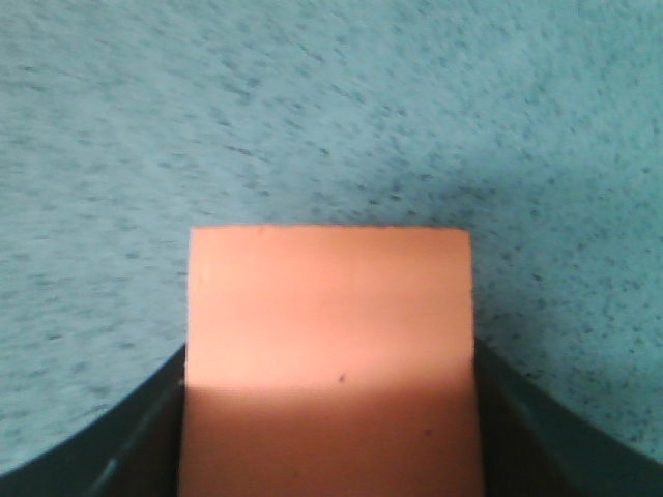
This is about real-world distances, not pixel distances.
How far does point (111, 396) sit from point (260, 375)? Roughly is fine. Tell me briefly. 0.10 m or so.
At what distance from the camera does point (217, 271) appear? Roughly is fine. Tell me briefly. Maybe 0.10 m.
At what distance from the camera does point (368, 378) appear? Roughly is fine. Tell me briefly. Close to 0.10 m.
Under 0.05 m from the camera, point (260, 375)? no
